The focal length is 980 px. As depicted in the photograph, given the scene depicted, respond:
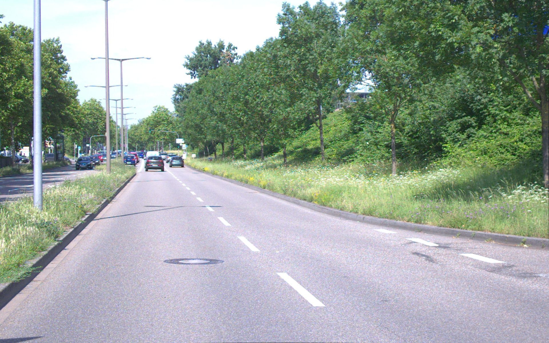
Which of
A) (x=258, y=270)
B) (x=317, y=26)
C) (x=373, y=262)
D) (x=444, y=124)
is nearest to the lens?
(x=258, y=270)

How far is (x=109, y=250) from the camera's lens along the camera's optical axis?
15.0 meters

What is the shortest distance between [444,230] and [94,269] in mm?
9114

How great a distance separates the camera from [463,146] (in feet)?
123

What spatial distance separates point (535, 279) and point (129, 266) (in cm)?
518

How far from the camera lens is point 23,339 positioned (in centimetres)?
771

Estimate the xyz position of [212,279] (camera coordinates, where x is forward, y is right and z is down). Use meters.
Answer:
(11.63, -0.71, 1.31)

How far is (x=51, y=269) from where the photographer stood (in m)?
12.4

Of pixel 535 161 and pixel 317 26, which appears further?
pixel 317 26

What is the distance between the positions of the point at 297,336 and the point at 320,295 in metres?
2.43

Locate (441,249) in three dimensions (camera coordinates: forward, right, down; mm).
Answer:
(15706, 2700, 1305)

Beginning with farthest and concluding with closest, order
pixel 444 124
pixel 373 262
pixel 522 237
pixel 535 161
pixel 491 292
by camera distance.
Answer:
pixel 444 124, pixel 535 161, pixel 522 237, pixel 373 262, pixel 491 292

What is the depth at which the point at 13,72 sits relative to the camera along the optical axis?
211 feet

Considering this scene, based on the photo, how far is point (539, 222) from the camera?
17.4 m

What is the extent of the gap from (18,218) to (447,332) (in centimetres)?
941

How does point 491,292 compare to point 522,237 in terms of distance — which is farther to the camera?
point 522,237

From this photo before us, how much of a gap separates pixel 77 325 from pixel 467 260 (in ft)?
24.0

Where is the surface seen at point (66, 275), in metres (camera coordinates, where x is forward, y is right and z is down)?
(11.90, -2.51, 1.30)

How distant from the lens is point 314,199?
30.3 m

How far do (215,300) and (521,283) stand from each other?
12.6ft

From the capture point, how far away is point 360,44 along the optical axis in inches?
1406

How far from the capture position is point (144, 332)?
806 centimetres

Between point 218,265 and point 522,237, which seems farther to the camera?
point 522,237
